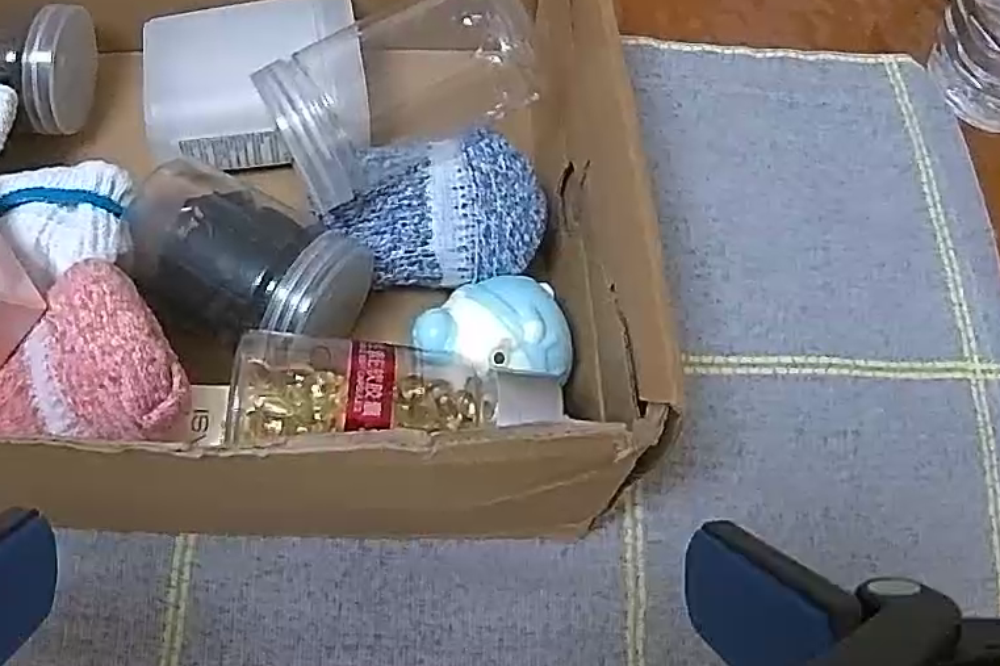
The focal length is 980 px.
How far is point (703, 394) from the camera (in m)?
0.327
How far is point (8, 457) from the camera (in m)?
0.220
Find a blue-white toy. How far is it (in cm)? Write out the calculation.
Pixel: (506, 325)
Opposite edges: (427, 311), (571, 332)
Apparent span = sqrt((571 - 427)^2 + (332 - 311)^2) = 146 px
Physical span: about 4.5 cm
Depth = focal length * physical span / apparent span = 980 * 4.5 / 146 = 30.2 cm
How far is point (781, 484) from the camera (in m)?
0.310
